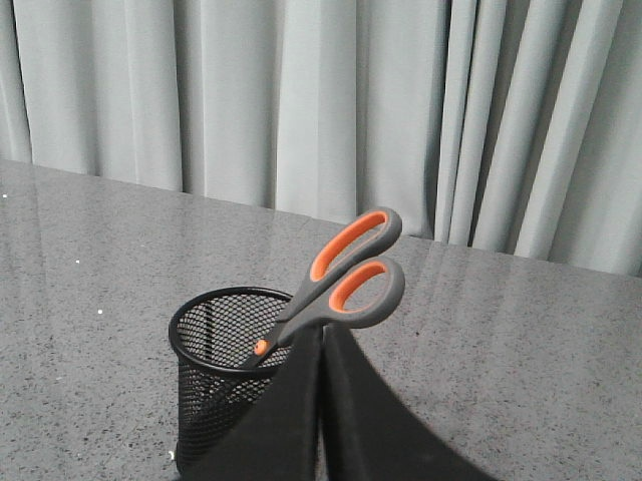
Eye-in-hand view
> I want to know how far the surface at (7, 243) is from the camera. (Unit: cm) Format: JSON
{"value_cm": 56.5}
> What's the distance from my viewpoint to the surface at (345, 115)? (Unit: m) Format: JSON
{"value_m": 0.689}
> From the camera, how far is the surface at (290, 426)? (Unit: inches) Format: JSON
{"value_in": 2.9}
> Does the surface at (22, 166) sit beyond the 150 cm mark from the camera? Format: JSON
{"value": false}
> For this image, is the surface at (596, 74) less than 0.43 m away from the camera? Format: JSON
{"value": false}
